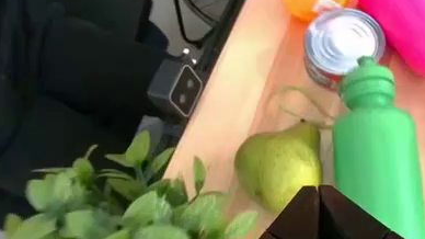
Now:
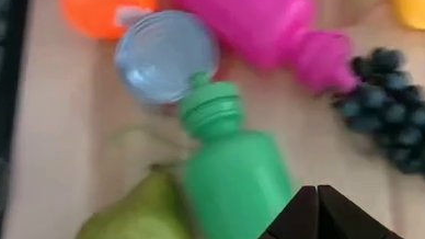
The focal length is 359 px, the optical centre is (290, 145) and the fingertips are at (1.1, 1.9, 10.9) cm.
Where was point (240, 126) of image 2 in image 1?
[389, 104]
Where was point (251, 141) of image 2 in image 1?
[397, 115]
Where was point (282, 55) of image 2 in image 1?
out of view
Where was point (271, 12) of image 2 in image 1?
out of view
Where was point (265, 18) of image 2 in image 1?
out of view
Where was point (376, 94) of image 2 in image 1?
out of view
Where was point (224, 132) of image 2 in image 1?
[376, 103]
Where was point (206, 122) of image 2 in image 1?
[364, 92]
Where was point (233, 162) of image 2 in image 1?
[379, 123]
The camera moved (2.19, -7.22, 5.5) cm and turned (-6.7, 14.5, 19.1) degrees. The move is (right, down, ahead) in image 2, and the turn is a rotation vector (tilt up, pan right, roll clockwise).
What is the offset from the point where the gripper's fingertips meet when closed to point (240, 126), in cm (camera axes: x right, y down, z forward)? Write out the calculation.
Same point in image 1: (389, 104)
Lens distortion: small
With the camera's turn undone = (389, 104) rotated by (6.7, -14.5, -19.1) degrees = (273, 48)
Parallax in y = 48 − 126 = -78 px
Pixels from centre = 48 − 145 = -97 px
Depth = (focal length × move down − pixels from centre × move ahead) ÷ parallax = (359 × (-7.22) − (-97) × 5.5) ÷ (-78) = (-2591.98 − (-533.5)) ÷ (-78) = -2058.48 ÷ (-78) = 26.4 cm
Right of the camera = (x − centre x) × depth ÷ focal length = (240 − 290) × 26.4 ÷ 359 = -3.7 cm
Down from the camera = (y − centre y) × depth ÷ focal length = (126 − 145) × 26.4 ÷ 359 = -1.4 cm
Offset = (right, down, depth) − fingertips = (-3.7, -1.4, 26.4) − (1.1, 1.9, 10.9) = (-4.8, -3.3, 15.5) cm
Between the fingers? no
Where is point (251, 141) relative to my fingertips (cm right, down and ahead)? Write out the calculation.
Same point in image 1: (397, 115)
Lens distortion: small
With the camera's turn undone = (397, 115) rotated by (6.7, -14.5, -19.1) degrees = (284, 56)
Parallax in y = 56 − 141 = -85 px
Pixels from centre = 56 − 145 = -89 px
Depth = (focal length × move down − pixels from centre × move ahead) ÷ parallax = (359 × (-7.22) − (-89) × 5.5) ÷ (-85) = (-2591.98 − (-489.5)) ÷ (-85) = -2102.48 ÷ (-85) = 24.7 cm
Right of the camera = (x − centre x) × depth ÷ focal length = (251 − 290) × 24.7 ÷ 359 = -2.7 cm
Down from the camera = (y − centre y) × depth ÷ focal length = (141 − 145) × 24.7 ÷ 359 = -0.3 cm
Offset = (right, down, depth) − fingertips = (-2.7, -0.3, 24.7) − (1.1, 1.9, 10.9) = (-3.8, -2.2, 13.8) cm
Between the fingers? no
